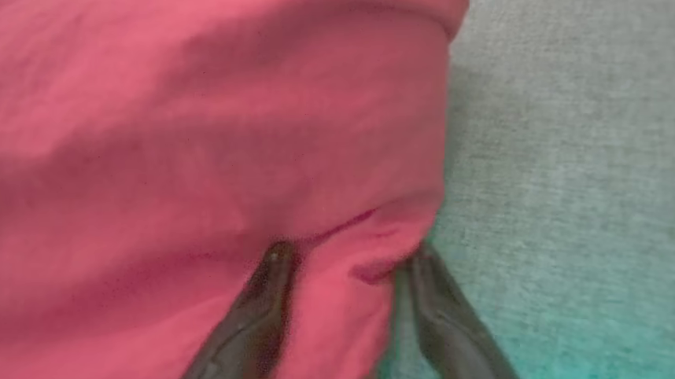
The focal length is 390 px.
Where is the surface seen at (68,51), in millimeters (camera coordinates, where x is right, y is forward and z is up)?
(-69, 102, 35)

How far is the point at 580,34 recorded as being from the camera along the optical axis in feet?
0.370

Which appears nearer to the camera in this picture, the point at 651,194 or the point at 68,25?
the point at 651,194

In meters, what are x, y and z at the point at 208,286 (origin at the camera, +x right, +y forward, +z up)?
(-0.033, 0.097, -0.025)

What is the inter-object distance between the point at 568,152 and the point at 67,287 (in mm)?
132

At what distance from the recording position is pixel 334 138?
9.2 centimetres

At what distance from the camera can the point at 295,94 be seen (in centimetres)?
9.1

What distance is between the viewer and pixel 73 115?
0.095 metres

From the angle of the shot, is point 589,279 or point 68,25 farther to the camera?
point 68,25

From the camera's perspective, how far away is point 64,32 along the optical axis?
104 mm

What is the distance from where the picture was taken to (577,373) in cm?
7.5

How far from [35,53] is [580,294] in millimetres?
146

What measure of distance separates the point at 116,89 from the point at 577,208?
11.2 cm

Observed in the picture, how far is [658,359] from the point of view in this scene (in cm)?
7.1

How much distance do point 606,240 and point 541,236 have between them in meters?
0.013

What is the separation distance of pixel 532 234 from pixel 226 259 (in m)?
0.076

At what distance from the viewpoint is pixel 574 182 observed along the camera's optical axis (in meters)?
0.093

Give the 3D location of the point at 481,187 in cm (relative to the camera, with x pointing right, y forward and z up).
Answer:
(3.8, 10.1, 0.0)

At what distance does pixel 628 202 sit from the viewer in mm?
86

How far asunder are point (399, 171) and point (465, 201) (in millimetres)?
22

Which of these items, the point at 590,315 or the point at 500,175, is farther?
the point at 500,175
